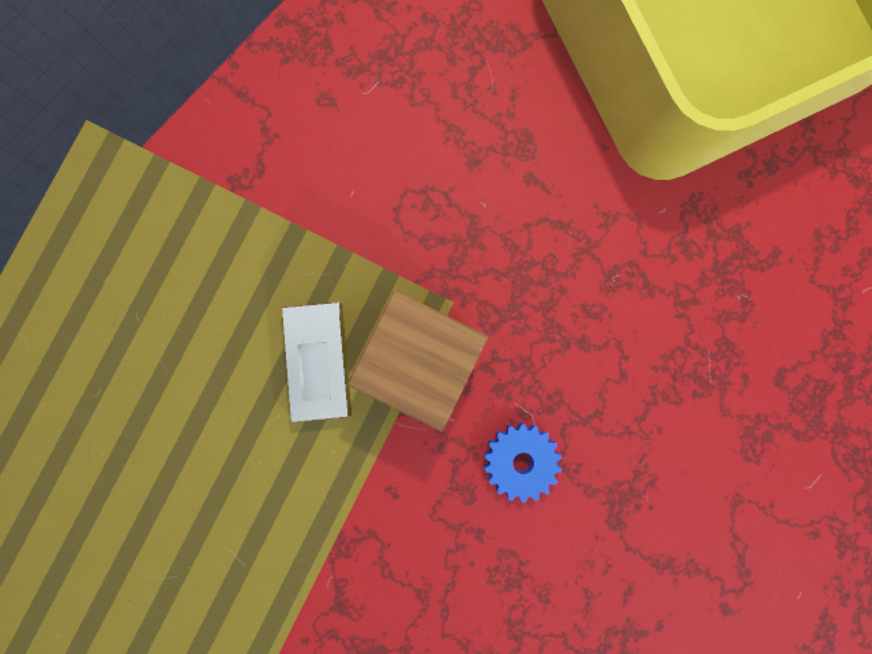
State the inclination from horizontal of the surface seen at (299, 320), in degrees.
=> 0
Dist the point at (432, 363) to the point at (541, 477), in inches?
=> 4.0
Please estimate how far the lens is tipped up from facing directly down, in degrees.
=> 3
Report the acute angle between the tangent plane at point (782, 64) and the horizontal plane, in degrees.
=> 0
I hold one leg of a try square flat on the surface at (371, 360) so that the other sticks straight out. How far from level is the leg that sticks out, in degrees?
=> 90
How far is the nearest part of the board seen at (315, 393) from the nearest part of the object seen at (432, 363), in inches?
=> 0.3
